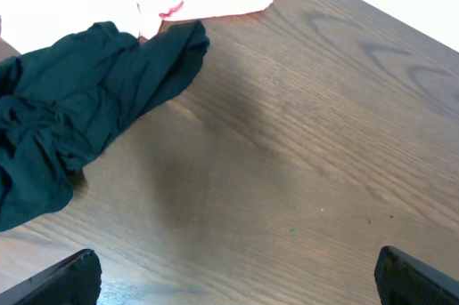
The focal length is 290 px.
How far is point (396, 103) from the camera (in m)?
0.465
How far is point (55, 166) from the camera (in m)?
0.261
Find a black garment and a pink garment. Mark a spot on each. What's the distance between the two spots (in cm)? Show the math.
Black garment: at (43, 110), depth ~ 26.8 cm
Pink garment: at (38, 21), depth ~ 33.3 cm
Offset across the image ~ 12.5 cm
Depth offset = 33.3 - 26.8 = 6.5 cm
Straight-line distance = sqrt(offset across the image**2 + depth offset**2) = sqrt(12.5**2 + 6.5**2) = 14.1 cm
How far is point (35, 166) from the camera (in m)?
0.242
